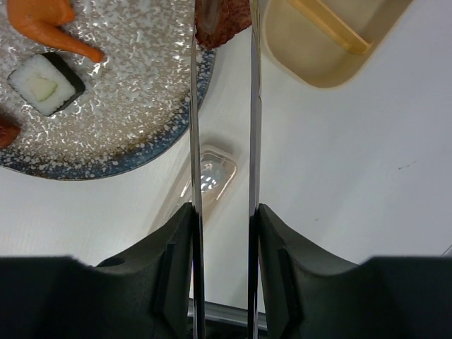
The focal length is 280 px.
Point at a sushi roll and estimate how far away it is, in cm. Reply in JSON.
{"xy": [47, 84], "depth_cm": 22.4}
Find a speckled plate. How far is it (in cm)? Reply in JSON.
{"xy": [129, 116], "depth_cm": 26.7}
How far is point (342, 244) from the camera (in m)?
0.39
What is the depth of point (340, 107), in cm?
29.8
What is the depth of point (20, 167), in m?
0.27
